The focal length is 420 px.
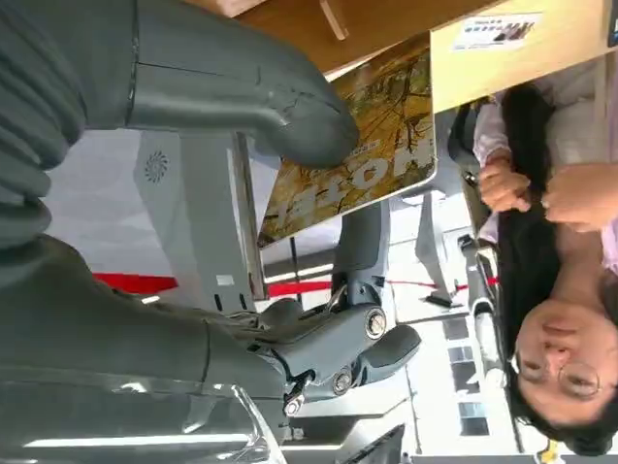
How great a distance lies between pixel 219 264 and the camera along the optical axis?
3.807ft

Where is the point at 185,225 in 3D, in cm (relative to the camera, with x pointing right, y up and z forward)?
(-32.1, 1.6, 112.1)

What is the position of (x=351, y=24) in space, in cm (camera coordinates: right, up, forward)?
(2.3, 11.1, 22.3)

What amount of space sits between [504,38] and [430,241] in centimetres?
317.9

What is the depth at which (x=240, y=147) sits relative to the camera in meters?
1.559

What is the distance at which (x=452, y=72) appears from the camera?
495 mm

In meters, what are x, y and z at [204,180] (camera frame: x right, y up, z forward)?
(-0.293, 0.146, 1.203)

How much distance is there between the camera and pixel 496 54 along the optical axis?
18.56 inches

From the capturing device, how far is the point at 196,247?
1.111 m

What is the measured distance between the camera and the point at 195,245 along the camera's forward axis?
1.111 meters

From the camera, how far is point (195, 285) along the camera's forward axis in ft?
3.563

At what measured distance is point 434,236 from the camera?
3487mm

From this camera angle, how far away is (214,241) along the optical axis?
1165 mm
